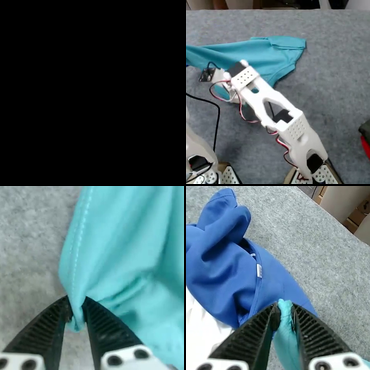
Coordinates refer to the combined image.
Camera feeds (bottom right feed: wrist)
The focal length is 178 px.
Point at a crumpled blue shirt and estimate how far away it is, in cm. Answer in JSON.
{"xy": [218, 264], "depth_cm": 18.4}
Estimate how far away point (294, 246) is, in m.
0.281
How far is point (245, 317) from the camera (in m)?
0.191
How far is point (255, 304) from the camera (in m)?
0.186
